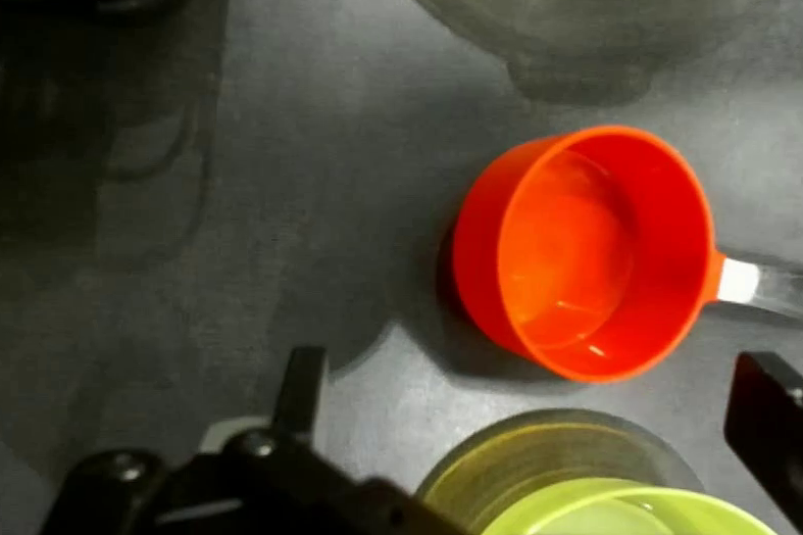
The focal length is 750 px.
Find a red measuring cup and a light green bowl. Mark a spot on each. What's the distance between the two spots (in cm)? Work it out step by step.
Red measuring cup: at (591, 266), depth ≈ 25.5 cm
Light green bowl: at (609, 525), depth ≈ 26.5 cm
Gap across the image ≈ 9.2 cm
Depth gap = 26.5 − 25.5 = 1.0 cm
Total distance = √(gap across the image² + depth gap²) = √(9.2² + 1.0²) = 9.3 cm
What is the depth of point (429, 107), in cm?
25.1
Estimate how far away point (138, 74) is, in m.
0.24
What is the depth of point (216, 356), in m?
0.25
